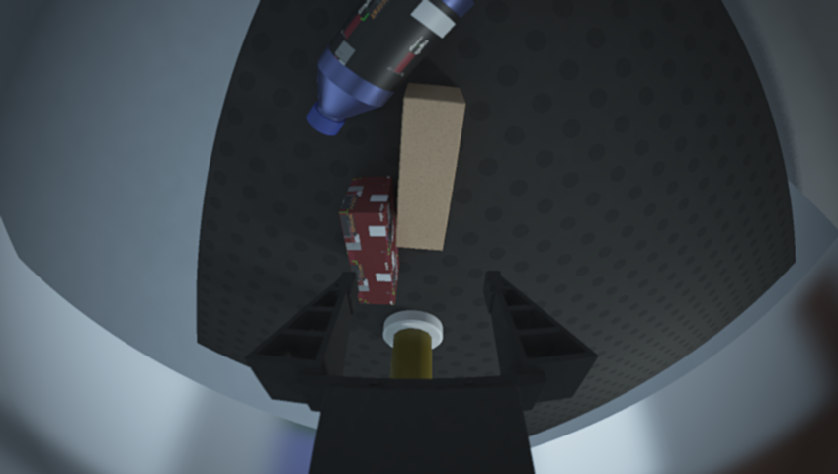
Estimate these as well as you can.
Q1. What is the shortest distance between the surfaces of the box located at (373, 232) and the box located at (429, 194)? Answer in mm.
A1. 5 mm

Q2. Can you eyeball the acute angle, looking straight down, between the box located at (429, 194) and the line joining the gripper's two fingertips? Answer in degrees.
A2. 85°

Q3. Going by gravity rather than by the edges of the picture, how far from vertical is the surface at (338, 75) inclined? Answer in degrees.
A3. 74°

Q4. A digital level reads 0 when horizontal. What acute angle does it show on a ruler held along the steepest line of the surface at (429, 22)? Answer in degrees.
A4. 32°

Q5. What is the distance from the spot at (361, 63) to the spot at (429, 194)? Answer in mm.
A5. 121 mm

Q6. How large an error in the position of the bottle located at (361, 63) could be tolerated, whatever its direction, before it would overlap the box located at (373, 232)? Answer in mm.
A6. 60 mm

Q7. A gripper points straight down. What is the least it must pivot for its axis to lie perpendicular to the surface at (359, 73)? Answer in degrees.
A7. 5°

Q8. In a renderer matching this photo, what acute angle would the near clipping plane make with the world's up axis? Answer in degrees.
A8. 51°

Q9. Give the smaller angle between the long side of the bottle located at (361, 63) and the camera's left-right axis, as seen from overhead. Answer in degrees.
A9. 51°

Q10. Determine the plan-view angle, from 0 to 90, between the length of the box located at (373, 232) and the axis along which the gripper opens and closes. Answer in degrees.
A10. 89°

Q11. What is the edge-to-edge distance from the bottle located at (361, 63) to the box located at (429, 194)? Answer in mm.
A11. 6 mm

